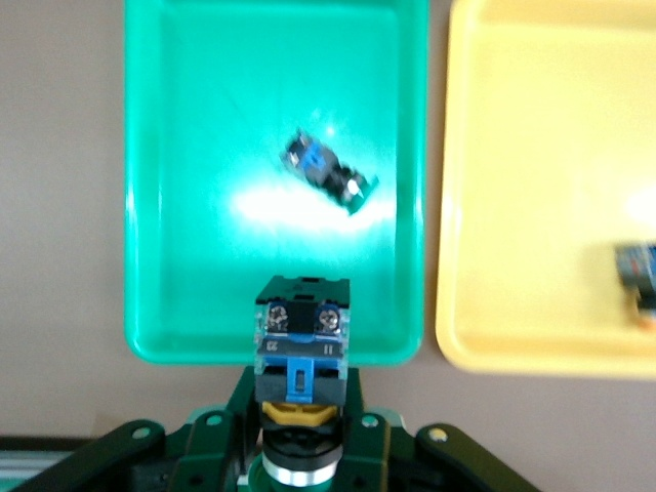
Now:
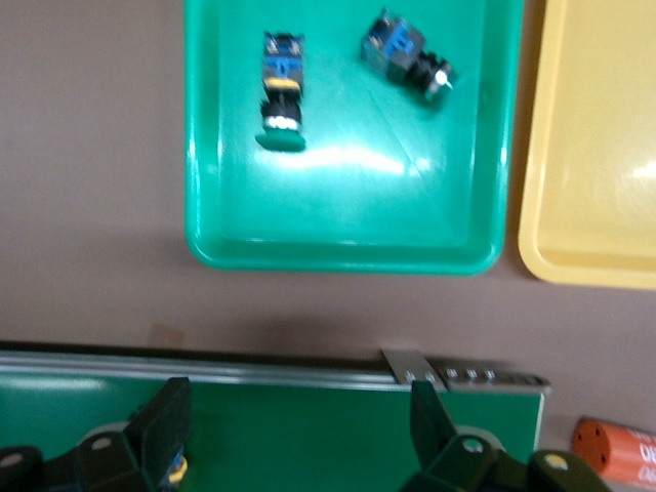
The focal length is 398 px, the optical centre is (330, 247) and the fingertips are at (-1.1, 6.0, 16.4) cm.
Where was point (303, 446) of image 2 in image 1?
out of view
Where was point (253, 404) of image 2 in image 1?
out of view
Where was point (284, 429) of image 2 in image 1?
out of view
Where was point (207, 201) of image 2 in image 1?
[146, 301]
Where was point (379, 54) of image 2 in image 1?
[296, 169]
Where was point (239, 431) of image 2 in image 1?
out of view
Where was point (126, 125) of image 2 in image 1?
[75, 232]
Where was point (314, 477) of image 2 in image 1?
out of view
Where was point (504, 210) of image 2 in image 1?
[422, 301]
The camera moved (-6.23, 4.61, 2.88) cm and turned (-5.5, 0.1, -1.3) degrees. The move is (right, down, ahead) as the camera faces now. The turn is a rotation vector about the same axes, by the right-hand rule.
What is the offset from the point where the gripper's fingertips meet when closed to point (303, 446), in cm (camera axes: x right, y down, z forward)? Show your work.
Same point in image 1: out of view, so can't triangulate
Estimated depth ≈ 28.2 cm
Right of the camera = (x - centre x) * depth / focal length = (303 - 330) * 28.2 / 398 = -1.9 cm
Down from the camera = (y - centre y) * depth / focal length = (446 - 247) * 28.2 / 398 = 14.1 cm
From the fingertips = (right, down, depth) - fingertips = (-1.9, 14.1, 28.2) - (-1.1, 6.0, 16.4) = (-0.8, 8.1, 11.8) cm
If I closed now, would that point be between the fingertips? no
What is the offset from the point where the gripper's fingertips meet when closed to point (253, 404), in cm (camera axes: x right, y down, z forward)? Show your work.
Same point in image 1: out of view, so can't triangulate
Estimated depth ≈ 27.7 cm
Right of the camera = (x - centre x) * depth / focal length = (253 - 330) * 27.7 / 398 = -5.4 cm
Down from the camera = (y - centre y) * depth / focal length = (404 - 247) * 27.7 / 398 = 10.9 cm
From the fingertips = (right, down, depth) - fingertips = (-5.4, 10.9, 27.7) - (-1.1, 6.0, 16.4) = (-4.3, 4.9, 11.3) cm
If I closed now, would that point be between the fingertips? no
